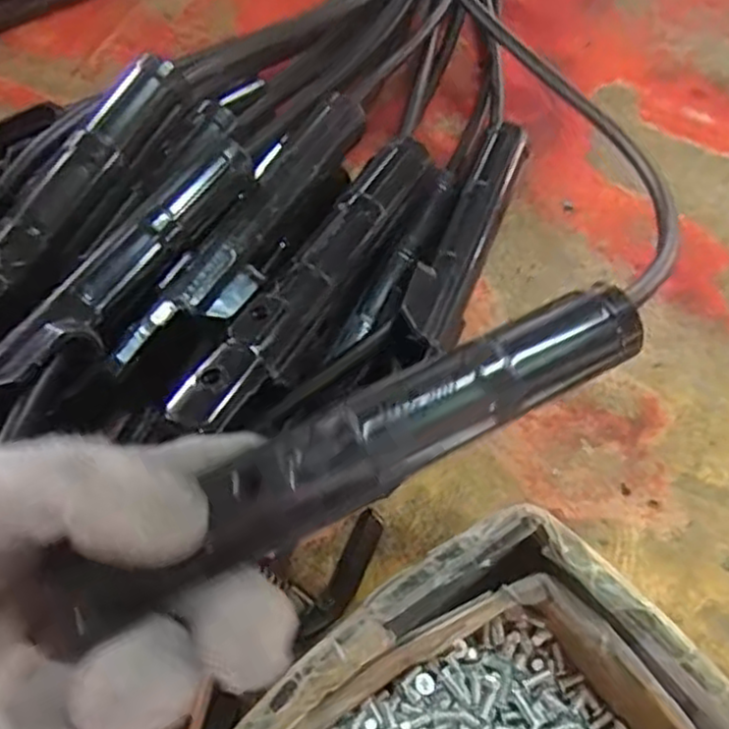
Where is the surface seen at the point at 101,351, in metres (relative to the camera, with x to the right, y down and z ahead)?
(-0.104, -0.005, 0.288)

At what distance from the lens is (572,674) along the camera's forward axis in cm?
30.2

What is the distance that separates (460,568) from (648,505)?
13.0 cm

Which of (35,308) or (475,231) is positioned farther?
(475,231)

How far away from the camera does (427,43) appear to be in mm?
452

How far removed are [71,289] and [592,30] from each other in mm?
401

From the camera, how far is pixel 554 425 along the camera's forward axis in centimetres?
37.2

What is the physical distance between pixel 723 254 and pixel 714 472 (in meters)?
0.14

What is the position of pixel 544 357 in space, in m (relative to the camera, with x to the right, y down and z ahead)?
(0.057, -0.002, 0.230)

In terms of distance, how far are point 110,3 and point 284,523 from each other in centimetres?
40.3

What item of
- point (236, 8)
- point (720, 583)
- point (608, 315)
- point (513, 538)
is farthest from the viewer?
point (236, 8)

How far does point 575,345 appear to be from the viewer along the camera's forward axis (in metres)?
0.23

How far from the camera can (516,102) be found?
1.463 ft

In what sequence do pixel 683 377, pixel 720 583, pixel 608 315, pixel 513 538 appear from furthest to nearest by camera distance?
pixel 683 377 > pixel 720 583 > pixel 513 538 > pixel 608 315

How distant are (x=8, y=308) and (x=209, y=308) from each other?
78mm

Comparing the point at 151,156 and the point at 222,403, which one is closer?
the point at 222,403

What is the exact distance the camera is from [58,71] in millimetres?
447

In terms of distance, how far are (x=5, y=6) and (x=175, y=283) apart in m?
0.28

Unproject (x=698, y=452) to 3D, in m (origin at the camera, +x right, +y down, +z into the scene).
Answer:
(0.169, 0.044, 0.367)

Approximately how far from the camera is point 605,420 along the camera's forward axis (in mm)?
374

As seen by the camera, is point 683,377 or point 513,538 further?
point 683,377

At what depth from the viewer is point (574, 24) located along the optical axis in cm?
50.4

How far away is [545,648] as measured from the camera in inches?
11.89
